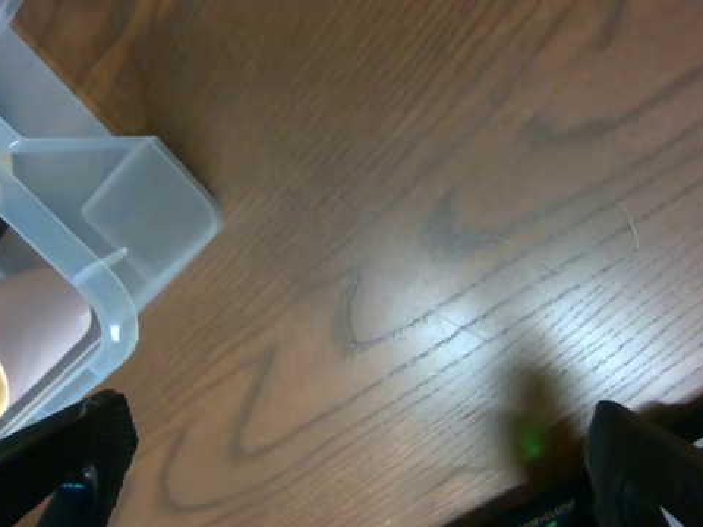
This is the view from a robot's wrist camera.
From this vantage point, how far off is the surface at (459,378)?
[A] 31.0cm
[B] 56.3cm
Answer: [A] 31.0cm
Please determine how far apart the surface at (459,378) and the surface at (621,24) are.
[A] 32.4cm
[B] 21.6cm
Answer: [B] 21.6cm
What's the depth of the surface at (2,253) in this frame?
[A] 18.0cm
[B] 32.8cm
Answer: [B] 32.8cm
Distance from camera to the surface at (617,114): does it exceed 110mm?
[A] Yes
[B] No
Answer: [A] Yes
